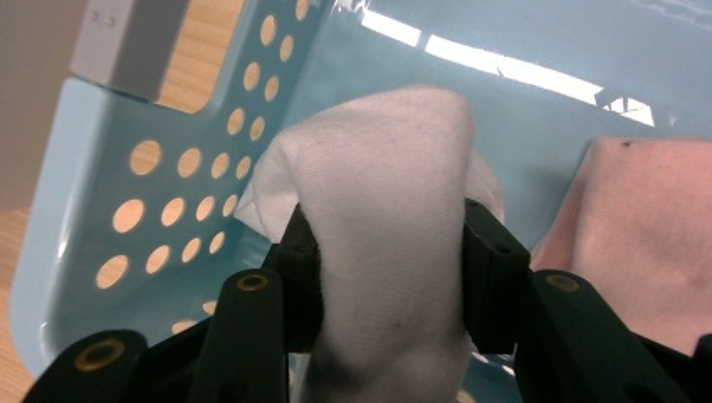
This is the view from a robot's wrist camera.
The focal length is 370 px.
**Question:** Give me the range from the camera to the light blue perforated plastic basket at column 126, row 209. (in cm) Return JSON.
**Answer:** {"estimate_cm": 8.6}

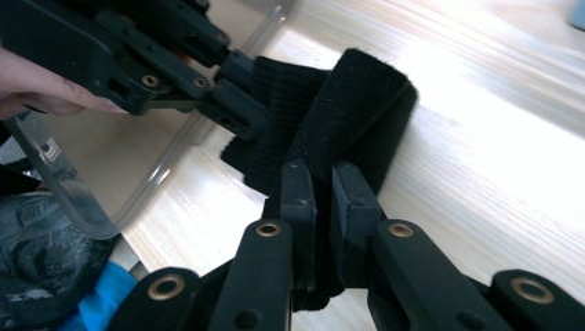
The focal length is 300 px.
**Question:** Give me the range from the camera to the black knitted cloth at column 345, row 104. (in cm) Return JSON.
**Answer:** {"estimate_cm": 9.7}

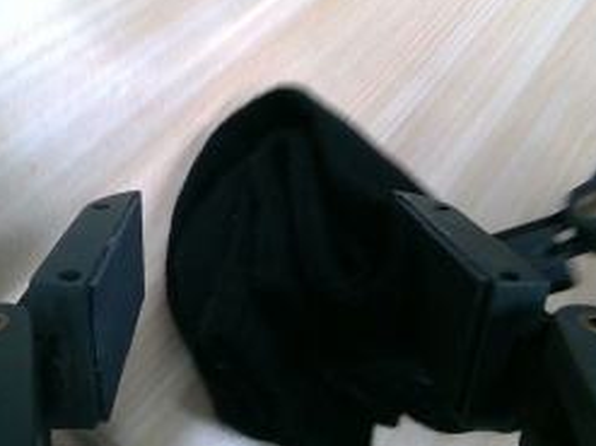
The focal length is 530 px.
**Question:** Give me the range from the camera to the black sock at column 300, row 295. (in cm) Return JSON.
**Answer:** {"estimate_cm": 11.9}

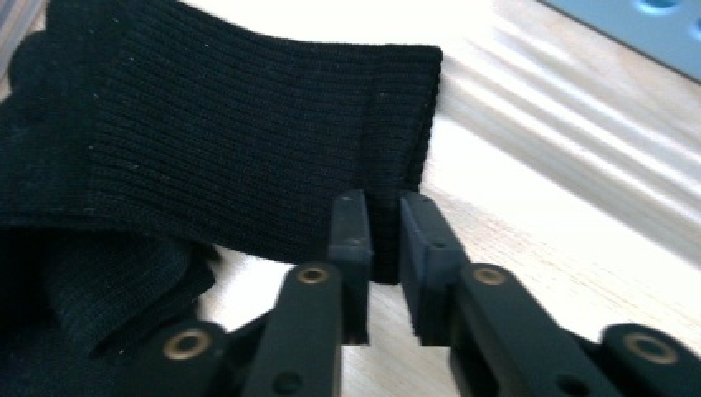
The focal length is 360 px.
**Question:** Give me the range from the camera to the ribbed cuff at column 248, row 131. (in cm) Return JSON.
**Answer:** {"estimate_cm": 10.1}

